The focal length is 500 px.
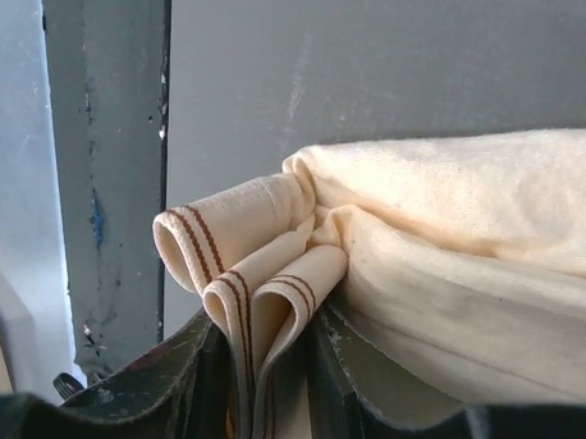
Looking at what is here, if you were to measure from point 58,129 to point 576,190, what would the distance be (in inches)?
10.59

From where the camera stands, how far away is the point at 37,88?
0.958 ft

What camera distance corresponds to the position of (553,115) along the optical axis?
0.095m

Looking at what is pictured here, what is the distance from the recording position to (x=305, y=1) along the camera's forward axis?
13.5cm

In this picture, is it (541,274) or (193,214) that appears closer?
(541,274)

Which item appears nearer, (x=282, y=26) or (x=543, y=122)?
(x=543, y=122)

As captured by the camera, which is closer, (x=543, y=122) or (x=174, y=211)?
(x=543, y=122)

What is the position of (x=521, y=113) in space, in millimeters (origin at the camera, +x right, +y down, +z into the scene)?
(45, -21, 99)

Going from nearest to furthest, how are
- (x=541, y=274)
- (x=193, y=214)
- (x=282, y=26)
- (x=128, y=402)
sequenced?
(x=128, y=402) < (x=541, y=274) < (x=193, y=214) < (x=282, y=26)

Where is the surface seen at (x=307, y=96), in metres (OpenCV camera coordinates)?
(0.004, -0.034, 0.142)

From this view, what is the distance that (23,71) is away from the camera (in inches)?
11.98

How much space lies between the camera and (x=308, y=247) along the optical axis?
13.3 centimetres

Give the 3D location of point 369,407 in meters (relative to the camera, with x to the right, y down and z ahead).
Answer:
(0.010, 0.026, 0.067)

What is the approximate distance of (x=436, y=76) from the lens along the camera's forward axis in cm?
11.1

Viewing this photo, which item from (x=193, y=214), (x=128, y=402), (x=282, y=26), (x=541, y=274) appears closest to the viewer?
(x=128, y=402)

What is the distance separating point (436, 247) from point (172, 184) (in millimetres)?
132

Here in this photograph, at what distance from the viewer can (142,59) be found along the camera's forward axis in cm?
20.3

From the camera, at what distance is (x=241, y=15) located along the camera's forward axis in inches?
6.13

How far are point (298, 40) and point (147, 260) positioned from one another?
0.144 meters

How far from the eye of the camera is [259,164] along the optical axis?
16.4 centimetres

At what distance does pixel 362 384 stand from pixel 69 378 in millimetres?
349

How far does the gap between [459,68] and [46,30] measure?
23.7 cm

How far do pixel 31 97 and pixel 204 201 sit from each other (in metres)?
0.238
